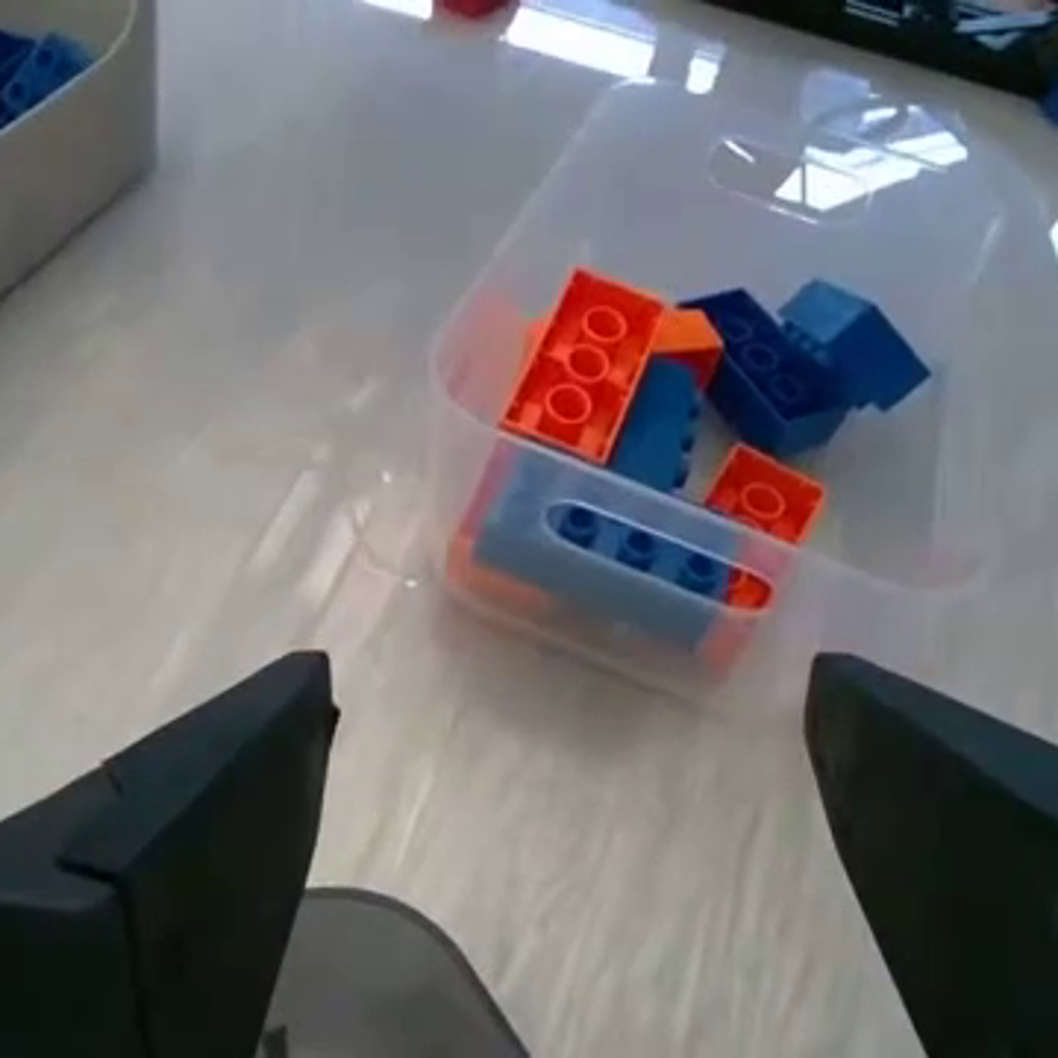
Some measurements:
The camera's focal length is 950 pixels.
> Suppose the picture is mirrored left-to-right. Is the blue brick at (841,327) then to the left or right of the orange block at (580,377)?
Left.
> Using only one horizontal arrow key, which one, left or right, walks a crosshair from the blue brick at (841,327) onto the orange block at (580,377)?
Left.
